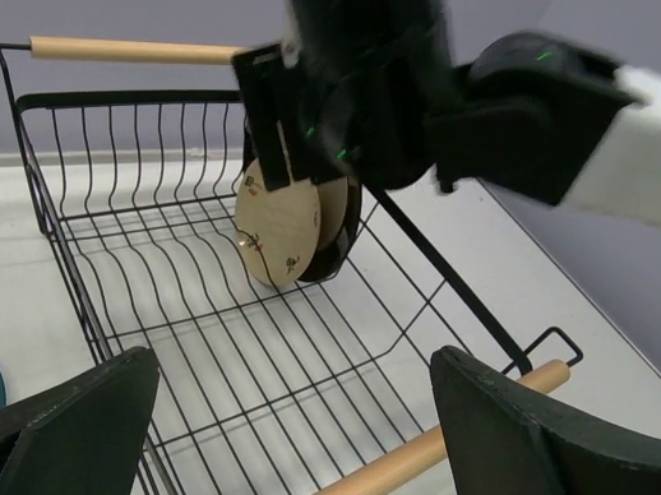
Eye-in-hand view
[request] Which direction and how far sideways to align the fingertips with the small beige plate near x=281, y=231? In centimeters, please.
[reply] left by 2.8 centimeters
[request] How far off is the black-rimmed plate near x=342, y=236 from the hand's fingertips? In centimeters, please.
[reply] about 36.0 centimeters
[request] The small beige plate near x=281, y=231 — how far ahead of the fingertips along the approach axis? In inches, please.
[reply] about 12.7 inches
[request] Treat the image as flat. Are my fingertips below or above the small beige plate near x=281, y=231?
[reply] below
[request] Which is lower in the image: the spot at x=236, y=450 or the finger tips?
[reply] the spot at x=236, y=450
